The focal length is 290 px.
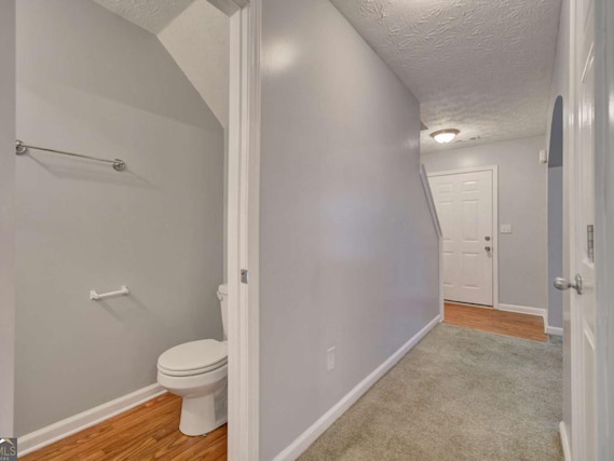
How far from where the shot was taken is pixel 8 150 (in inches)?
21.1

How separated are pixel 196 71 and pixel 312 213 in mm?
1412

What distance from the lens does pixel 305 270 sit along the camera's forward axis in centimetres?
147

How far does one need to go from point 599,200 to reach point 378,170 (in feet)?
5.77

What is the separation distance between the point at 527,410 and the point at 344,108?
213 cm

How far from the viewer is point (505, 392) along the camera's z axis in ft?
6.62

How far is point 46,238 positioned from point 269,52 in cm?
149

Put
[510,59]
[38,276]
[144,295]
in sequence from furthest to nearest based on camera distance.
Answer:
[510,59] → [144,295] → [38,276]

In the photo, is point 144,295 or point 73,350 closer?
point 73,350

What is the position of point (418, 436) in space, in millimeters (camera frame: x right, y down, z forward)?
(580, 1082, 1557)

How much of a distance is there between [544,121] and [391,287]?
289 centimetres

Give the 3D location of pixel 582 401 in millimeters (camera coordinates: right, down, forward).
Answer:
(1020, 634, 1132)

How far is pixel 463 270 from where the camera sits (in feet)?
14.8

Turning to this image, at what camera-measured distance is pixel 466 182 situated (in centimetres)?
446

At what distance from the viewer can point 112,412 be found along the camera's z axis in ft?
5.55

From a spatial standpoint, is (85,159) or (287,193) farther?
(85,159)

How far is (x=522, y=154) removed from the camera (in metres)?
4.05

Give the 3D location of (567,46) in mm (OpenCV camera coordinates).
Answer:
(1188, -841, 1391)

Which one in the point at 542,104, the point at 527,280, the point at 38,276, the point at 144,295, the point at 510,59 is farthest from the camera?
the point at 527,280

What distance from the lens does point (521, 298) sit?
4.07 meters

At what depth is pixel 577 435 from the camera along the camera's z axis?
118 centimetres

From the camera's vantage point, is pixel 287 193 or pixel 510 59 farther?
pixel 510 59

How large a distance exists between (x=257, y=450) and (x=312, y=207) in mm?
1100
